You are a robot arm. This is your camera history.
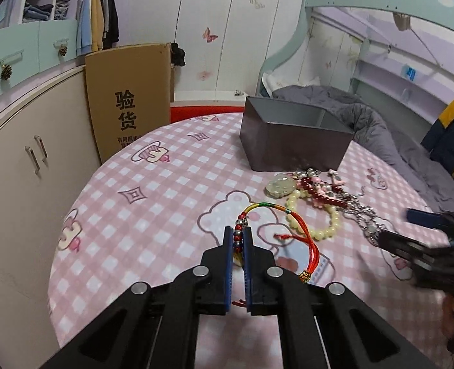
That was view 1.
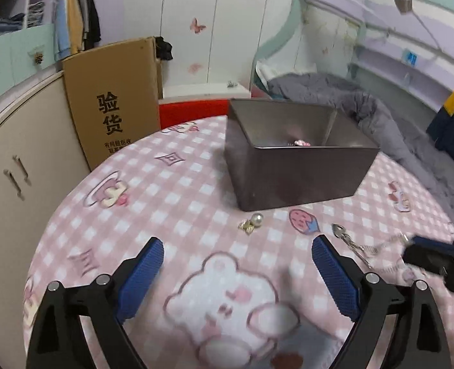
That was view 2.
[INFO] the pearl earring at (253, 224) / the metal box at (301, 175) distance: 57 millimetres.
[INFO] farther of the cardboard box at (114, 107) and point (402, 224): The cardboard box at (114, 107).
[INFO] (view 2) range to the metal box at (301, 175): 153 millimetres.
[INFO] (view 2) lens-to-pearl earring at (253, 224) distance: 165 millimetres.
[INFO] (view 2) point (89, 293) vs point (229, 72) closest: Point (89, 293).
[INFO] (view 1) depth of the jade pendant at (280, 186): 221 millimetres.
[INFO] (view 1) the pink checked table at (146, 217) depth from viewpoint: 176 millimetres.
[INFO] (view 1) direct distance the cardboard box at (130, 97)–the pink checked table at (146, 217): 911 millimetres.
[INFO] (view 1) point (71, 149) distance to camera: 696 millimetres.
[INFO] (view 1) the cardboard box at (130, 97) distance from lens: 846 millimetres.
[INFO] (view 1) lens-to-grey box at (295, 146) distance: 231 millimetres.
